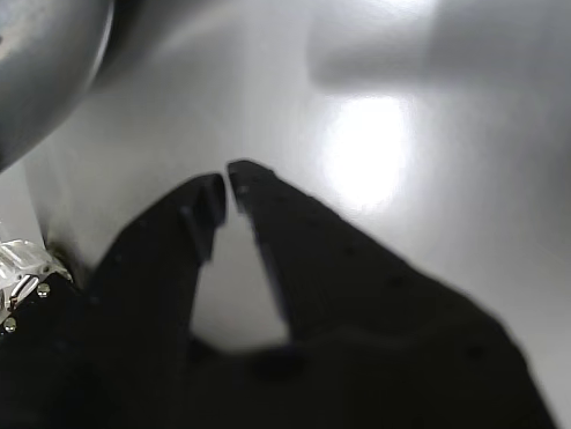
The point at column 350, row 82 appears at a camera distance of 0.127 m.
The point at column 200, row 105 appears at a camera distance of 0.161 m.
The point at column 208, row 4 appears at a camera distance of 0.133 m.
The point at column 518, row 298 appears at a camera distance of 0.139 m.
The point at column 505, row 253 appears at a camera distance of 0.132 m.
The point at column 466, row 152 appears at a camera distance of 0.121 m.
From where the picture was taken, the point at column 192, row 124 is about 0.169 m away.
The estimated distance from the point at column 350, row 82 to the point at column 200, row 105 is 0.057 m.
